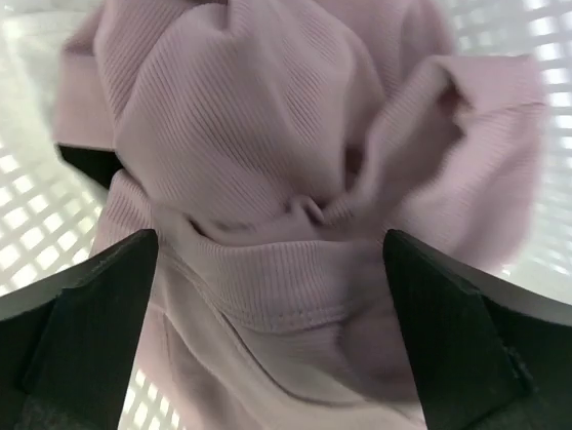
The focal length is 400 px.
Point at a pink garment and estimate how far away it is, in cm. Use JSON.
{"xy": [283, 99], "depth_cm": 11.4}
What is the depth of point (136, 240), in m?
0.13
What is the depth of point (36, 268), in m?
0.16
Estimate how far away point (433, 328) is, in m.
0.11
